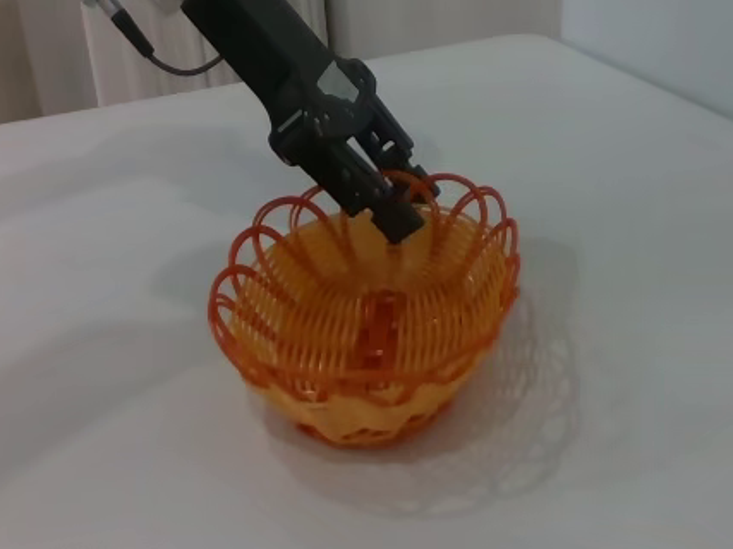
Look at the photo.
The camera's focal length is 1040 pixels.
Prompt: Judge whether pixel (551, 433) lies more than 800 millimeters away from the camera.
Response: No.

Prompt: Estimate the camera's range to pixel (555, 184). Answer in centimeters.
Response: 59.3 centimeters.

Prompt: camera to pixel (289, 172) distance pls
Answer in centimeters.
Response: 63.7 centimeters.

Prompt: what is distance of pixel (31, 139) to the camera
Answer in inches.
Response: 28.3 inches.

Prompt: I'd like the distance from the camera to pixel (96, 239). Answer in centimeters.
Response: 57.1 centimeters.

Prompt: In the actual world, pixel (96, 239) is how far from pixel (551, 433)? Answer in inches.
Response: 11.5 inches.

